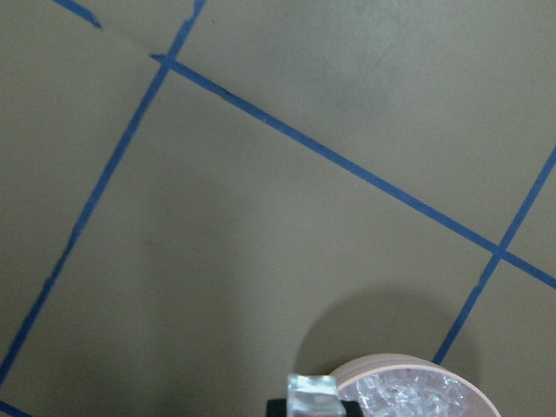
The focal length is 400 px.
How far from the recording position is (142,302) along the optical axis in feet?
1.375

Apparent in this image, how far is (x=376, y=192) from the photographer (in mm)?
425

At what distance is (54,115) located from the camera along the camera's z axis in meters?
0.402

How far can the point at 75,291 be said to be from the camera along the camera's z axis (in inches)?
16.33

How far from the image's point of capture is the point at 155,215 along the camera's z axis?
414mm

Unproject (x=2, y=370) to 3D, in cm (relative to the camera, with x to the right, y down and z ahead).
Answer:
(-28.8, 17.0, 41.5)

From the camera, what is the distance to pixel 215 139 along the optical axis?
16.23 inches

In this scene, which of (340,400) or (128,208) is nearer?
(340,400)

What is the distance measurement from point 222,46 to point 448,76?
9.31 inches

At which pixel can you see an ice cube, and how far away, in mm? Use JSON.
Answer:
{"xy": [313, 393], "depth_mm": 155}

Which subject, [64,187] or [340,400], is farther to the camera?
[64,187]

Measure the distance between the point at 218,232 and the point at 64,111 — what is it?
7.71 inches

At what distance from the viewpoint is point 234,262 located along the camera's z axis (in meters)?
0.422

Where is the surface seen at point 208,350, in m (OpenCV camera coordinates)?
(-0.075, 0.152, 0.426)

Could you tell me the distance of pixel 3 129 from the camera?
15.78 inches

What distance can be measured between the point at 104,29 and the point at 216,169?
0.581 ft

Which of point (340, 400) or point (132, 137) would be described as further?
point (132, 137)

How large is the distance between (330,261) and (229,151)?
156 millimetres
